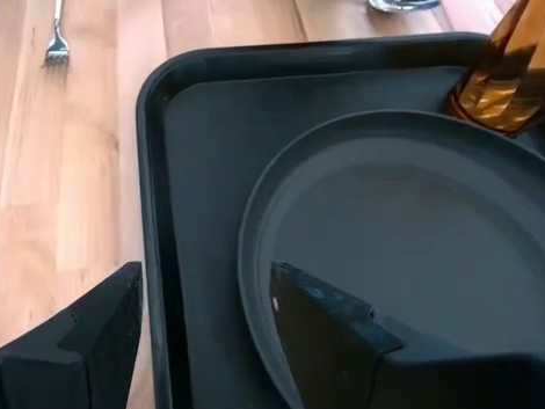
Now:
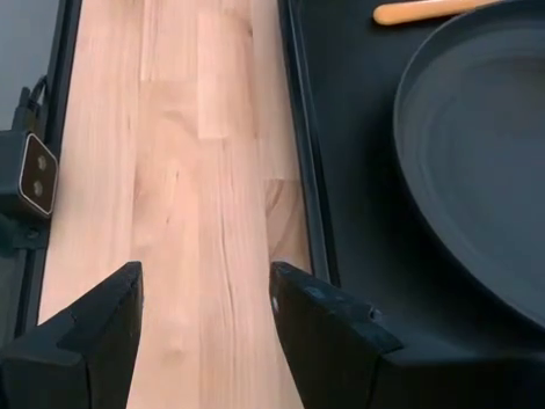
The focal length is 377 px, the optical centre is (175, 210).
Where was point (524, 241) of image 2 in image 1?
hidden
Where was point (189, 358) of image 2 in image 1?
out of view
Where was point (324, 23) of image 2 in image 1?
[189, 133]
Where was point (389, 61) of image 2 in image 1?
[252, 171]
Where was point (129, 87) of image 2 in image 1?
out of view
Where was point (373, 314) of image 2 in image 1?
on the gripper
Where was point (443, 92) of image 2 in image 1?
[301, 204]
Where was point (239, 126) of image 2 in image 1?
[99, 253]
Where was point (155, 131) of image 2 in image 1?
[11, 265]
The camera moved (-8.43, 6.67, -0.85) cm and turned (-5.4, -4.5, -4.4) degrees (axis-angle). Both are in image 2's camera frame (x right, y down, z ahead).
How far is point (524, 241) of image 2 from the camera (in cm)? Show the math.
Same point in image 1: hidden, so can't triangulate
Depth by eye ~ 24.4 cm
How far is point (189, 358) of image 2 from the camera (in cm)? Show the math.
Same point in image 1: out of view, so can't triangulate
Depth by eye ~ 23.3 cm
